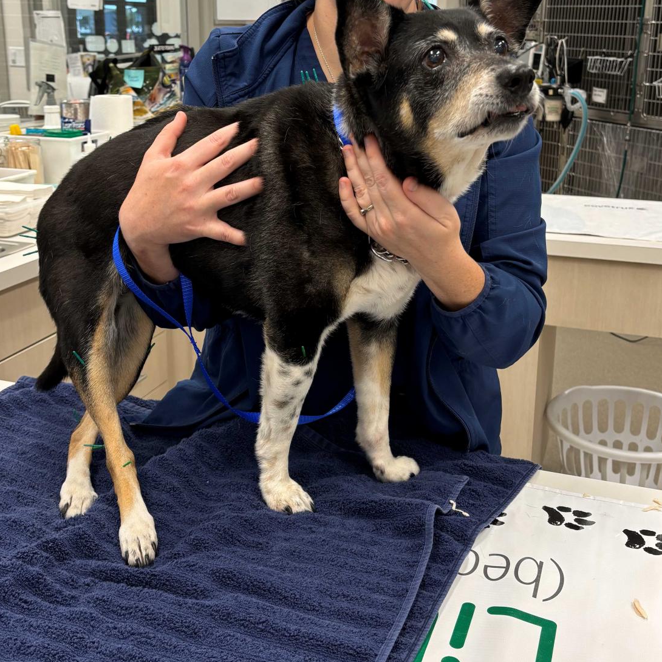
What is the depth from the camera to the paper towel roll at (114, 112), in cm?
326.6
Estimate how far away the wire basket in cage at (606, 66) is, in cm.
497.7
